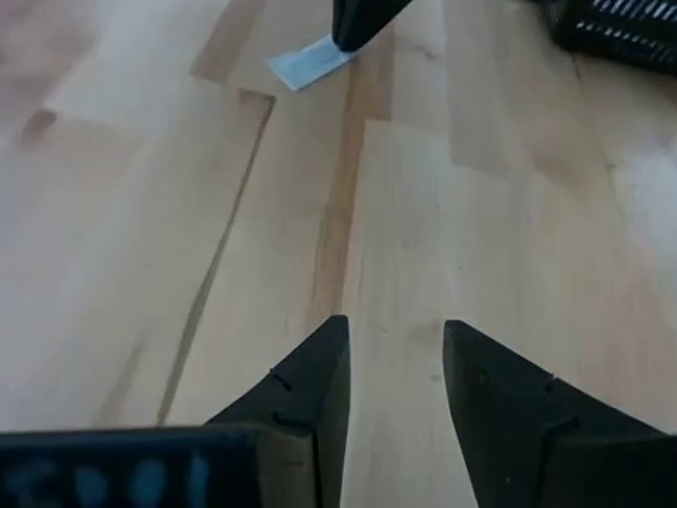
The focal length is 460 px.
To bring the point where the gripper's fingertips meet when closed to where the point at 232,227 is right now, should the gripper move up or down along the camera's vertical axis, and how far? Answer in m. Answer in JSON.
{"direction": "up", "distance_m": 0.030}

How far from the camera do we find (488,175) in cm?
21.5

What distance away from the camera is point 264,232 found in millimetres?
170

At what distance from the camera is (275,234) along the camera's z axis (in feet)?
0.560

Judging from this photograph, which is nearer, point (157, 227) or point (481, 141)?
point (157, 227)

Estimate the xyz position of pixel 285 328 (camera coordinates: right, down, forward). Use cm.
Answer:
(-1.7, 2.4, 14.8)

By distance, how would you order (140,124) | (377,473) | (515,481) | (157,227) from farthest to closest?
(140,124), (157,227), (377,473), (515,481)

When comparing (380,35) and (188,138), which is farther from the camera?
(380,35)

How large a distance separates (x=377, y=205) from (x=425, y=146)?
0.166 ft

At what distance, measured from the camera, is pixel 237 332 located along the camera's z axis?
0.474ft

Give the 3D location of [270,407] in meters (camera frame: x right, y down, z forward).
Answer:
(-0.010, 0.022, 0.065)

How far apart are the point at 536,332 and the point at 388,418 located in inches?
2.67

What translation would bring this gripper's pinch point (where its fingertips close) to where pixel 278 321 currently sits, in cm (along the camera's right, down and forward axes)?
(-3.5, 0.2, 4.1)

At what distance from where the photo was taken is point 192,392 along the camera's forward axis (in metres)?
0.131

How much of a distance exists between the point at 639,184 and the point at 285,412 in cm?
24.6

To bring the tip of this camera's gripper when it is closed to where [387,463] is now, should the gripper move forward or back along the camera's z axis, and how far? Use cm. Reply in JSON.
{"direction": "forward", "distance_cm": 2.0}

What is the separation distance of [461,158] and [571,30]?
167 mm

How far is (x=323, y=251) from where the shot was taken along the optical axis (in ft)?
0.557

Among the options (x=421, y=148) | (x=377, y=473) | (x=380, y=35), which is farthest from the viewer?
(x=380, y=35)

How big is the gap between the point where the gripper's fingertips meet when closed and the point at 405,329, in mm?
48

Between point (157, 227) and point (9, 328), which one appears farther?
point (157, 227)

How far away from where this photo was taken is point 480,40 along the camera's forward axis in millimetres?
297

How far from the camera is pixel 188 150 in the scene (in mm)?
188

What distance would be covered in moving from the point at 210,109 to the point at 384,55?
11.1cm

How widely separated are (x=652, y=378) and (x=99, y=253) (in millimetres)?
199

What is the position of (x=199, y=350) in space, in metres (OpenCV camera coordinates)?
(-0.042, 0.029, 0.139)

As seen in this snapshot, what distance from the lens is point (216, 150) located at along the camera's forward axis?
7.53 inches
